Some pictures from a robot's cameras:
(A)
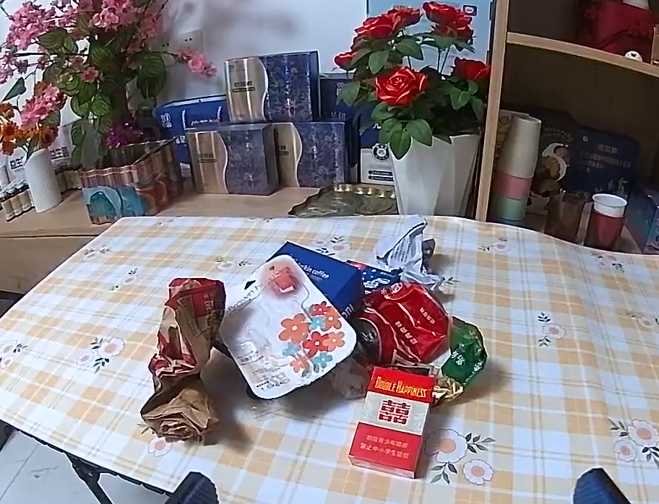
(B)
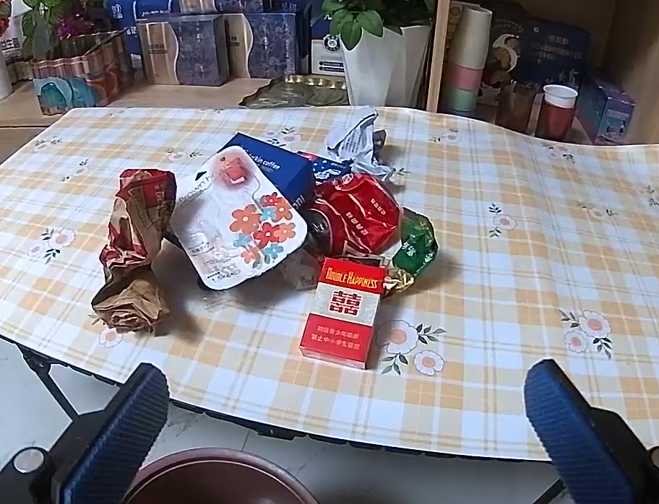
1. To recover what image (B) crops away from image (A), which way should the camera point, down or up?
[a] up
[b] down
[a] up
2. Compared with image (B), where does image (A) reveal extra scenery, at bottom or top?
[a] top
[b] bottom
[a] top
